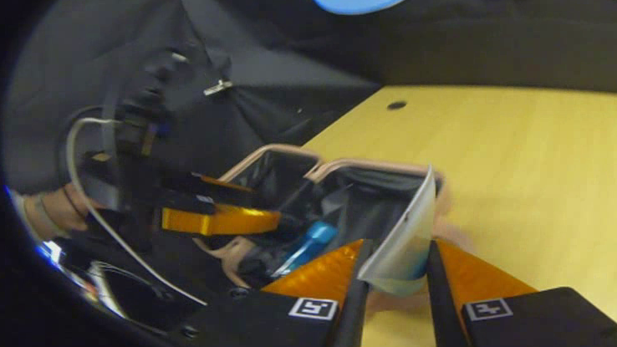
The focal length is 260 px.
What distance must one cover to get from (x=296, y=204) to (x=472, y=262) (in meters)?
0.337

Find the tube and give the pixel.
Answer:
(405,234)

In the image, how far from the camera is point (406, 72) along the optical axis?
628 millimetres

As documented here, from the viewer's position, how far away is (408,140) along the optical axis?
50.8 centimetres

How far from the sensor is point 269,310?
0.249 feet

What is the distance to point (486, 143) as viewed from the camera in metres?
0.376

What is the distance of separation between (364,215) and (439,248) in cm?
27.4

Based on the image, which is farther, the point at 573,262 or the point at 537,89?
the point at 537,89

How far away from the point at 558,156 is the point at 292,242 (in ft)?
1.534

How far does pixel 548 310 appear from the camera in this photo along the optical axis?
40 millimetres

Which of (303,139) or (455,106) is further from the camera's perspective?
(303,139)

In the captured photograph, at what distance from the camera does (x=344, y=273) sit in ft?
0.363

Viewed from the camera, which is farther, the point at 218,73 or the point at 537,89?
the point at 218,73

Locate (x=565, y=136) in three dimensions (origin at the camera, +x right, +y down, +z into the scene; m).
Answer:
(0.445, -0.070, 0.265)

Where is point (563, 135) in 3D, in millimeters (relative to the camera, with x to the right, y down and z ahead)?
(445, -74, 271)

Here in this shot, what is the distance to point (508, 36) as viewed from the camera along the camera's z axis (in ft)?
1.056

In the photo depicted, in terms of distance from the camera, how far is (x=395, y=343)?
0.216m

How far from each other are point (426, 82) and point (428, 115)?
16.5cm
